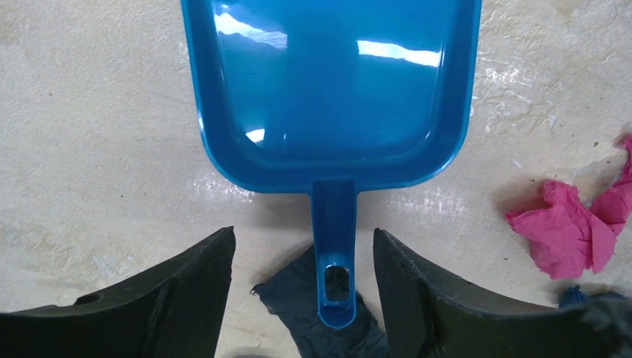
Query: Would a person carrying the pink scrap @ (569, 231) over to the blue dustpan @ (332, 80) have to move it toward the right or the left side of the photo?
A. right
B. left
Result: B
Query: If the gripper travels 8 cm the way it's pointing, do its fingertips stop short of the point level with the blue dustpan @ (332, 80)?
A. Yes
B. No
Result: B
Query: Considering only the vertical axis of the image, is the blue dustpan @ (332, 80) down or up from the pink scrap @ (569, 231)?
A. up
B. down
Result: A
